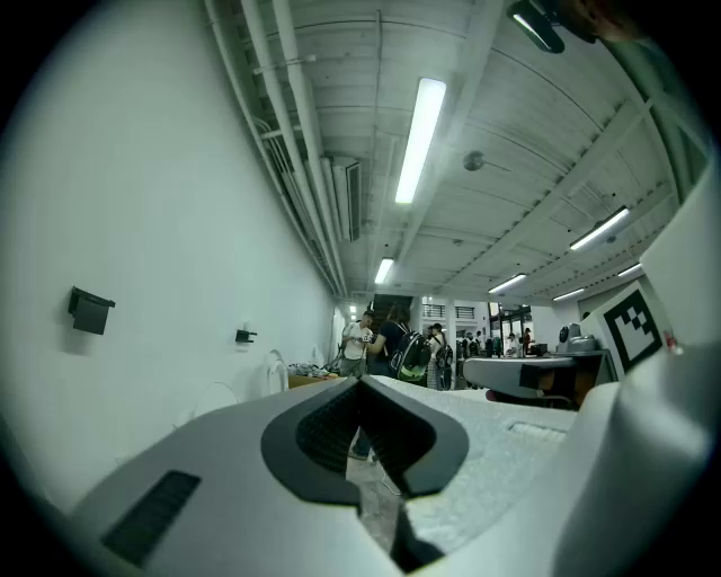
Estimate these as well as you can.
Q: Nearer to camera: pixel (492,264), or pixel (265,335)?
A: Pretty sure it's pixel (265,335).
Q: If I drew a straight line from pixel (265,335) to pixel (239,271), how long would it be?
A: I get 76 centimeters.
Q: Between pixel (273,323) and pixel (492,264), how far is it?
A: roughly 429 centimeters
